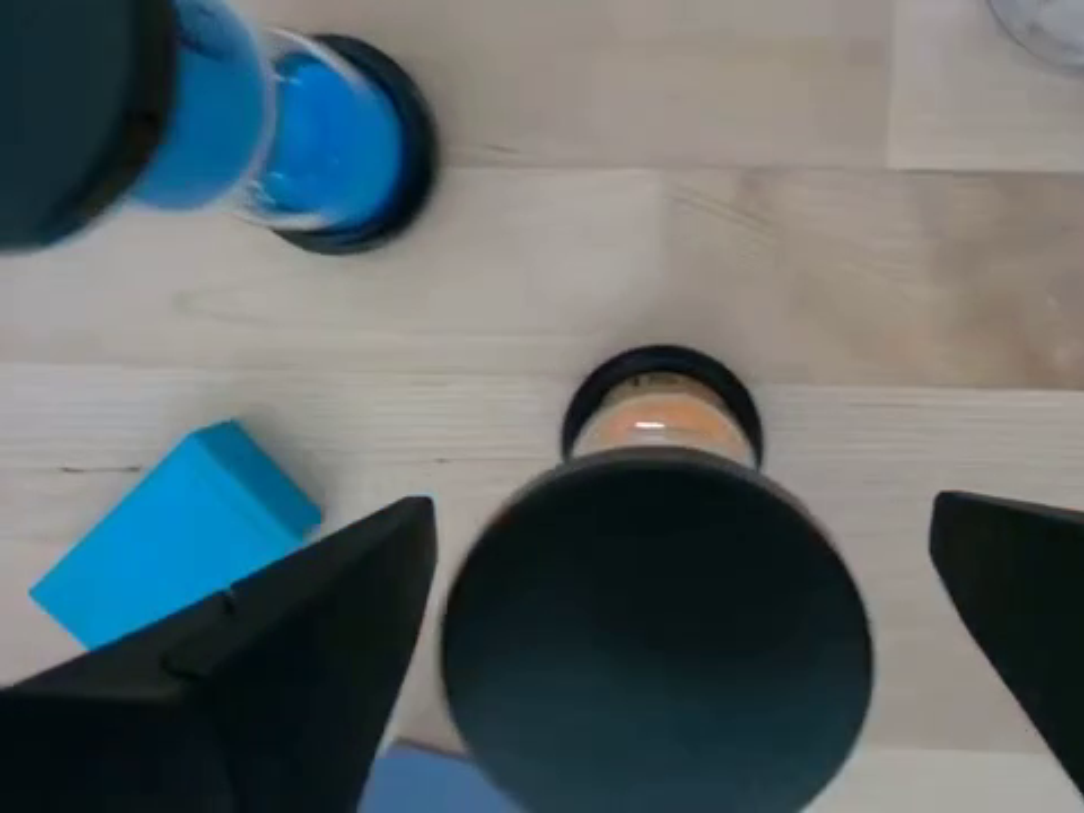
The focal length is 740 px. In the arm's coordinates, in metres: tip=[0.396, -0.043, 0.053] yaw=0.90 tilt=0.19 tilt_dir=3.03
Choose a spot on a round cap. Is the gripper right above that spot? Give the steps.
Round cap: pixel (660, 653)
Going straight down, the gripper lands at: (696, 528)
Error right in the picture: about -0.003 m
Error up in the picture: about -0.001 m
Picture right, in the arm's axes = (cos(yaw), sin(yaw)) = (cos(0.90), sin(0.90)) = (0.622, 0.783)
Picture up, in the arm's axes = (-sin(yaw), cos(yaw)) = (-0.783, 0.622)
Move = error right * picture right + error up * picture up = -0.003 * (0.622, 0.783) + (-0.001) * (-0.783, 0.622) = (-0.001, -0.003) m
New position = tip + move = (0.396, -0.043) + (-0.001, -0.003) = (0.395, -0.046) m
Distance to move = sqrt((-0.001)^2 + (-0.003)^2) = 0.003 m
Lined up (within 0.02 m)? 0.003 < 0.02, so yes
